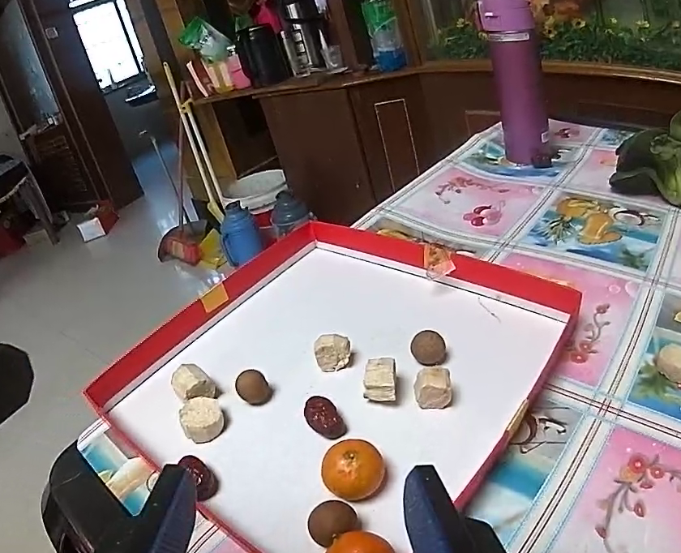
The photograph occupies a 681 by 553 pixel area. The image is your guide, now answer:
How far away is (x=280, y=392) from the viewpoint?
12.31 inches

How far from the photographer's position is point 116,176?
3.360 m

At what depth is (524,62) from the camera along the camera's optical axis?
1.682 ft

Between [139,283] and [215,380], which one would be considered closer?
[215,380]

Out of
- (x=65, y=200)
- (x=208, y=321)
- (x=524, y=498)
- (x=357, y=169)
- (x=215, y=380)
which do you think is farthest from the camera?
(x=65, y=200)

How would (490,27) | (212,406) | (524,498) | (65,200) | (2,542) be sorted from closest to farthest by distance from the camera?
(524,498) → (212,406) → (490,27) → (2,542) → (65,200)

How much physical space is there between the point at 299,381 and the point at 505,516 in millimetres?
157

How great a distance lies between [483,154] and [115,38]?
5242 mm

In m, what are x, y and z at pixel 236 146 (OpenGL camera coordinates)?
(-0.449, 0.584, -2.133)

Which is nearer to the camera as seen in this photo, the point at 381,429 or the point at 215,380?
the point at 381,429

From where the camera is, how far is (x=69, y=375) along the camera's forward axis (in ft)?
5.634

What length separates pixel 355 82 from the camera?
145.0 cm

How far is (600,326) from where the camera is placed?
315mm

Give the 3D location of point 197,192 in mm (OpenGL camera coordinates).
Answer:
(-670, 410, -2291)

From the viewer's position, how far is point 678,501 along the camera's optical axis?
19.1 cm

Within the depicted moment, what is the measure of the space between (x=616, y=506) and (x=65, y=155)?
4083 millimetres

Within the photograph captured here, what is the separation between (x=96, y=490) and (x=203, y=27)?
1.885m

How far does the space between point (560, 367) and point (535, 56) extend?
1.295 ft

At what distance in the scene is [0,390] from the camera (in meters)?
0.100

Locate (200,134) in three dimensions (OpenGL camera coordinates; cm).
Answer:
(-61.0, 65.0, -212.0)

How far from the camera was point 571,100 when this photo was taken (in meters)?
1.194

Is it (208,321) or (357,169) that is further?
(357,169)

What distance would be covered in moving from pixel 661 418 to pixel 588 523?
85mm
